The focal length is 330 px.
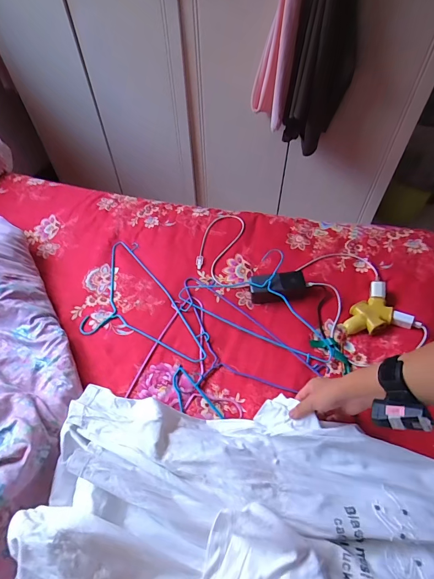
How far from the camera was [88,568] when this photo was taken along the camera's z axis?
442mm

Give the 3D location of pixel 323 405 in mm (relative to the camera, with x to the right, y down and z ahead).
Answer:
(175, 190, 550)

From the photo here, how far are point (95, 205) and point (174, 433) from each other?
28.29 inches

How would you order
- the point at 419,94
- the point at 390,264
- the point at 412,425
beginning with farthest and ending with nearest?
the point at 419,94, the point at 390,264, the point at 412,425

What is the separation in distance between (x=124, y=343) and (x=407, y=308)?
64.1 centimetres

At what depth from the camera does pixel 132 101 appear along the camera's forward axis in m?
1.241

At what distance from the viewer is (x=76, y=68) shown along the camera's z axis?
47.56 inches

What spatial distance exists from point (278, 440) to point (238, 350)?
207 millimetres

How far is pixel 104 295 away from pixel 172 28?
0.847m

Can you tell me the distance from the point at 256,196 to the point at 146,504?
4.907 feet

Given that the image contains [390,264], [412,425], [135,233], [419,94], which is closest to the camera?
[412,425]

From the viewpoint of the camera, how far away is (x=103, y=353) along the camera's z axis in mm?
745

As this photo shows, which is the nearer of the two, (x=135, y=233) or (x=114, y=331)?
(x=114, y=331)

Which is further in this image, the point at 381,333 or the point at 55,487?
the point at 381,333

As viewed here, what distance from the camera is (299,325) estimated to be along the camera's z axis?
759 millimetres

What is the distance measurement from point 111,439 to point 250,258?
0.523 m

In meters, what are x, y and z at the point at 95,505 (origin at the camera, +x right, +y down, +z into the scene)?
(-0.184, 0.328, 0.506)

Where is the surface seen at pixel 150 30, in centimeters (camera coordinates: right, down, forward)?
(-20.6, -80.3, 103.8)

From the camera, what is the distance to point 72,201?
1020 millimetres

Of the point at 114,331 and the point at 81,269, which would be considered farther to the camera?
the point at 81,269

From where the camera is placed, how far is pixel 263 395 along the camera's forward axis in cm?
67.3

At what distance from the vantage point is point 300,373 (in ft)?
2.271

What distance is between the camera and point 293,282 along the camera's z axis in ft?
2.574
